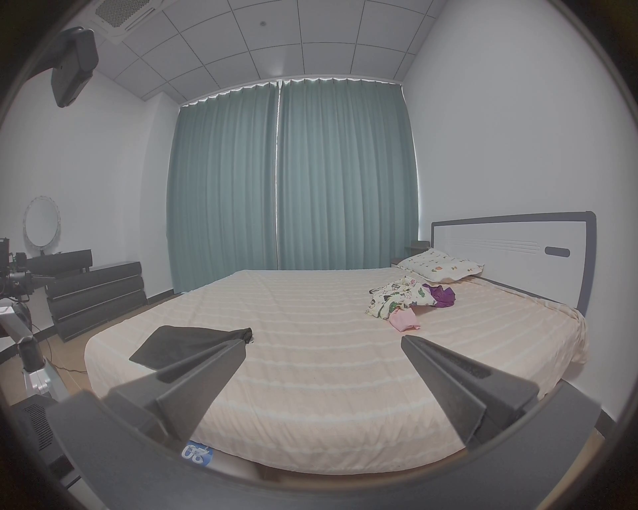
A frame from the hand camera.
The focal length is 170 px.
### What's the camera's distance to the surface at (x=196, y=182)?
A) 7.57 m
B) 2.98 m
C) 1.86 m
D) 4.75 m
C)

### Do you think the surface at (x=428, y=246) or the surface at (x=183, y=247) is closer to the camera?
A) the surface at (x=183, y=247)
B) the surface at (x=428, y=246)
B)

### Which of the surface at (x=284, y=164) and the surface at (x=380, y=323) is at the front, depth-wise?
A) the surface at (x=380, y=323)
B) the surface at (x=284, y=164)
A)

### the depth at the surface at (x=285, y=343)?
A) 0.49 m
B) 0.24 m
A)

### I'd like the distance from the camera to the surface at (x=333, y=124).
A) 1.77 m
B) 2.91 m
C) 4.76 m
D) 1.08 m
A)

